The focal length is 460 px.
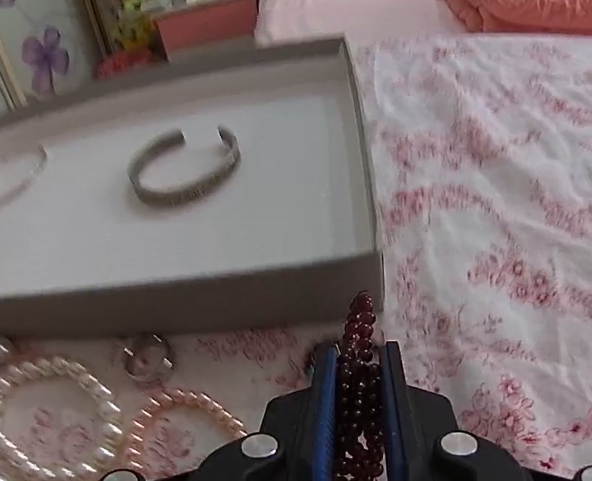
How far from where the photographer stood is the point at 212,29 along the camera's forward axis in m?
1.763

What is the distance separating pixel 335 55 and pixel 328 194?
129mm

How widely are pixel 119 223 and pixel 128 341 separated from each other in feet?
0.261

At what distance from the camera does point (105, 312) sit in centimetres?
16.5

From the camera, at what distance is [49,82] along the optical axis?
160.9 centimetres

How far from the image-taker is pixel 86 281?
0.209 meters

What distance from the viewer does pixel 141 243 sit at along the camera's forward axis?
221mm

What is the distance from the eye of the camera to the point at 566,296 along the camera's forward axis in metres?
0.156

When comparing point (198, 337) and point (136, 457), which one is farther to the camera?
point (198, 337)

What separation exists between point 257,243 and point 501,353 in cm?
11.4

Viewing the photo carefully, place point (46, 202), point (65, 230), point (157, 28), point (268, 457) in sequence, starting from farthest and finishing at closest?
1. point (157, 28)
2. point (46, 202)
3. point (65, 230)
4. point (268, 457)

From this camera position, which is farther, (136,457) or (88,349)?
(88,349)

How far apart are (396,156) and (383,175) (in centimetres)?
1.9

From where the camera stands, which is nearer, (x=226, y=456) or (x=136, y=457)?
(x=226, y=456)

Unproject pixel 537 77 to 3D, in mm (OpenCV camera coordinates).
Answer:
(171, -120, 281)

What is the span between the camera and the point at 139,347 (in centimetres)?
17.7

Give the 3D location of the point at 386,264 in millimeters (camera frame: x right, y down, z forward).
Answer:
(37, 10, 185)

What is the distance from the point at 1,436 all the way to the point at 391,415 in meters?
0.166

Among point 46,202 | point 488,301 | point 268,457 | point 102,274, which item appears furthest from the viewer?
point 46,202

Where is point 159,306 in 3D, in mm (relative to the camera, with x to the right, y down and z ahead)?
(-51, 24, 162)

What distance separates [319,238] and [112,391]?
0.110m

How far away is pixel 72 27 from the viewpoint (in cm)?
177.4

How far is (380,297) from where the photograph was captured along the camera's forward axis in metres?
0.160
